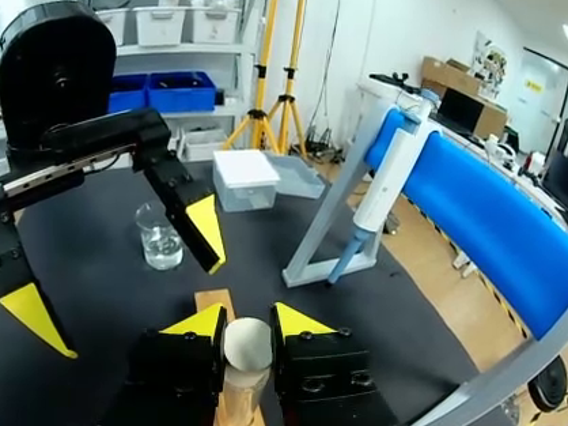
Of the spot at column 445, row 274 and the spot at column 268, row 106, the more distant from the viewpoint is the spot at column 268, row 106.
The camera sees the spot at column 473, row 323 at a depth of 1.3 m.
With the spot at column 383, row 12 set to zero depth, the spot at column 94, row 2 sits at -1.0 m.
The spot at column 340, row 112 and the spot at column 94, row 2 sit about 2.4 m from each other.
